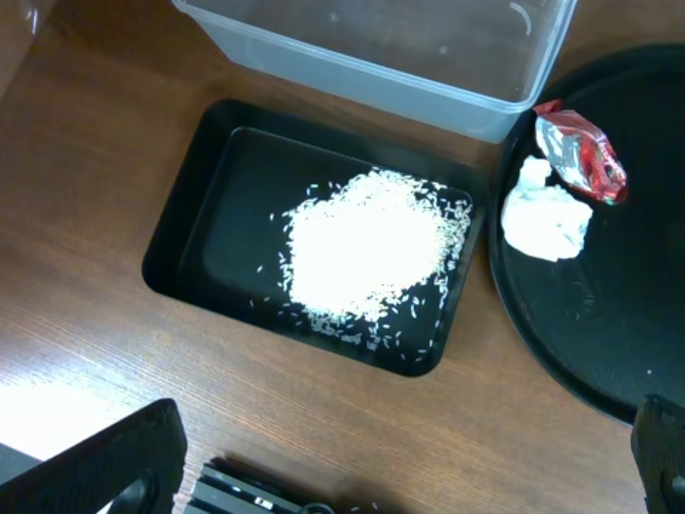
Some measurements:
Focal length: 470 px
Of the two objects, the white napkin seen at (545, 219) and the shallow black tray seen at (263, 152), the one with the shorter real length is the white napkin.
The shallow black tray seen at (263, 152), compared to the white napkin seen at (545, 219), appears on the left side in the image.
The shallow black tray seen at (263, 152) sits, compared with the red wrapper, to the left in the photo.
